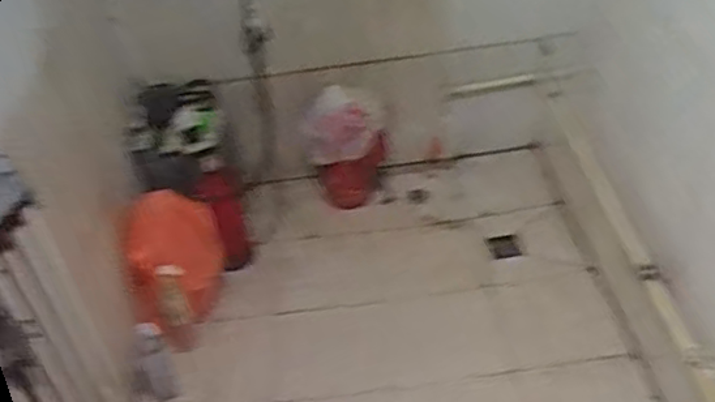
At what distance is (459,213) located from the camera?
1.995 metres

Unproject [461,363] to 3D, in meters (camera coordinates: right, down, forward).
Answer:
(0.238, 0.372, 1.663)

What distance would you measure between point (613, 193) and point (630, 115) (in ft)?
0.649

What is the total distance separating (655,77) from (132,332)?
1338 mm

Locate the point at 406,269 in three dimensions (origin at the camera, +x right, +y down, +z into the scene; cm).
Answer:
(12.7, 17.8, 188.5)

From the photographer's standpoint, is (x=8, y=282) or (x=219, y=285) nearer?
(x=8, y=282)

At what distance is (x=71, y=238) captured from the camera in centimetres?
130.5

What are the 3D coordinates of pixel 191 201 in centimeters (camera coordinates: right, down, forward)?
(-38.1, 0.1, 166.1)

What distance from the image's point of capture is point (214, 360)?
5.636 feet

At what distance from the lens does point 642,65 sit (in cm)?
175.7

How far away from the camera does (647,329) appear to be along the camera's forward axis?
1.615 meters

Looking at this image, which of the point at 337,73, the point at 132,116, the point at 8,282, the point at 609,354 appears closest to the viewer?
the point at 8,282

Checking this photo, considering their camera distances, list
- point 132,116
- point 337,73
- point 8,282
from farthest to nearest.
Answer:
1. point 337,73
2. point 132,116
3. point 8,282

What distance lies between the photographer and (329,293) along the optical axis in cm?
184.2

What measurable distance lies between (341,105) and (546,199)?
0.594 meters

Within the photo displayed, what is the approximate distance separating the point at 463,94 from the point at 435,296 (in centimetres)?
57.7

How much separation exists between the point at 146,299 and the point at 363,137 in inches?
26.68

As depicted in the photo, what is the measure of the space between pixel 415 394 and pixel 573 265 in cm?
52.0

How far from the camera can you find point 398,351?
67.56 inches

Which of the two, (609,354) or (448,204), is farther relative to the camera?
(448,204)

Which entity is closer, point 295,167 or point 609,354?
point 609,354

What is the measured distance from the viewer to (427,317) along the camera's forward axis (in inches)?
69.92

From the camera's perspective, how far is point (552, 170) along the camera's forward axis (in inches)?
75.94
